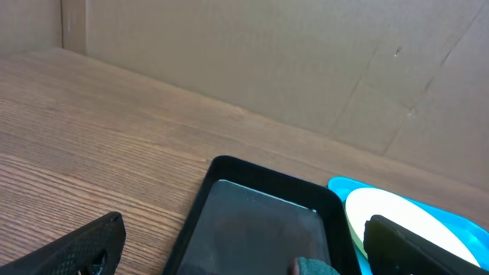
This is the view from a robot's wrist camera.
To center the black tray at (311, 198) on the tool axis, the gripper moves 3.9 in to the right and 6.7 in down.
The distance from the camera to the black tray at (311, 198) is 14.5 in.
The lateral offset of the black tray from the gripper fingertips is 3.9 in to the right.
